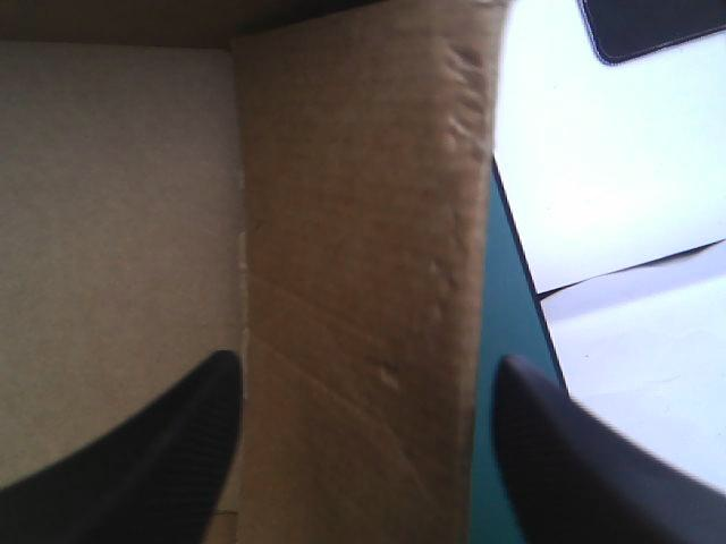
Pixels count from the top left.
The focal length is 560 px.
farther target (the point at (636, 213), the point at (658, 490)) = point at (636, 213)
viewer distance to the point at (634, 236) (mm) = 260
direct distance the point at (523, 186)–the box floor near (114, 204) (mm) = 179
the box floor near (114, 204) z-depth (mm) = 232
depth offset the point at (615, 364) relative to the point at (210, 416) (mm) = 162
the point at (653, 421) depth (mm) = 262
the point at (523, 186) z-depth (mm) = 259
